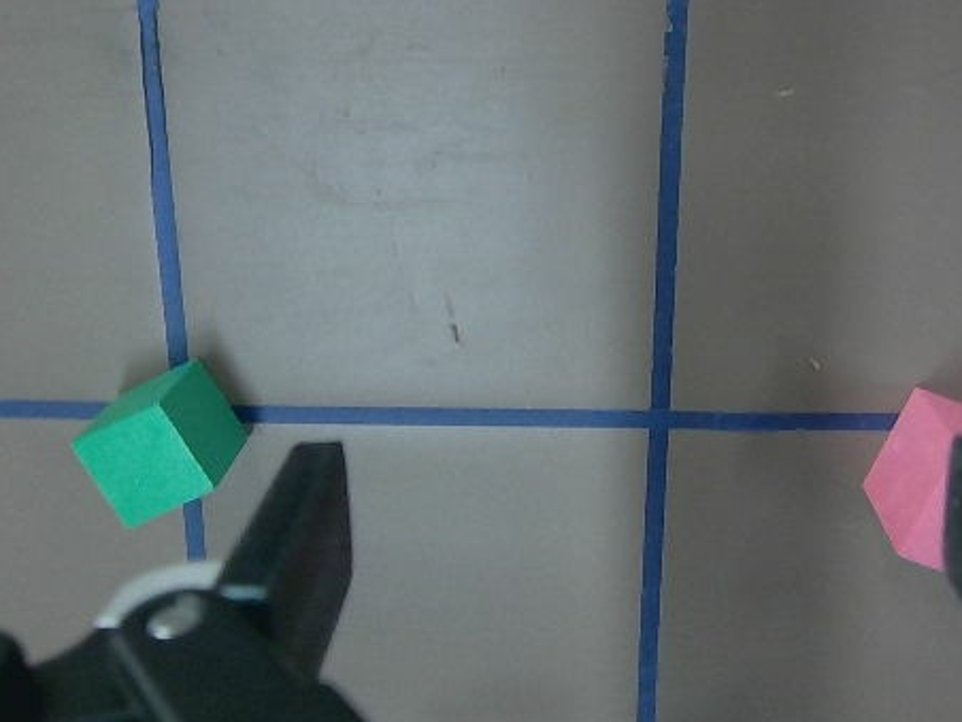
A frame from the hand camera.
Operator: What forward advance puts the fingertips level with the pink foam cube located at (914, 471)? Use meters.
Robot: 0.285 meters
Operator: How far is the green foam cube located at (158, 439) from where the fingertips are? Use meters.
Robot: 0.355 meters
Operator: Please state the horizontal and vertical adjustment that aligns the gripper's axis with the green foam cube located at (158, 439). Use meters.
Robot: left 0.204 meters and down 0.119 meters
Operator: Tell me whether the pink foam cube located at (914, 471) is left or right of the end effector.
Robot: right
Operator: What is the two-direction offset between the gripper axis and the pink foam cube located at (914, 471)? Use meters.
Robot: right 0.140 meters and down 0.141 meters
